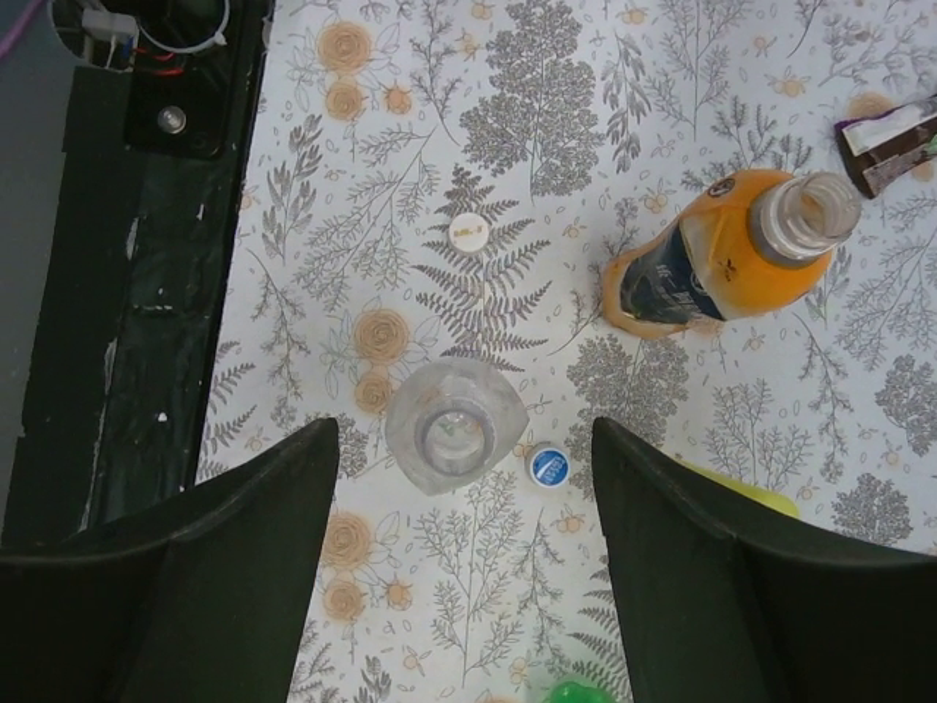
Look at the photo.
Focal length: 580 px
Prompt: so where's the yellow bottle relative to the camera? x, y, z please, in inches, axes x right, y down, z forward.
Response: (4.6, -1.8, 9.3)

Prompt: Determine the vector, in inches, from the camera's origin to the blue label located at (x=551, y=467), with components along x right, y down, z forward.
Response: (2.2, 3.0, 15.7)

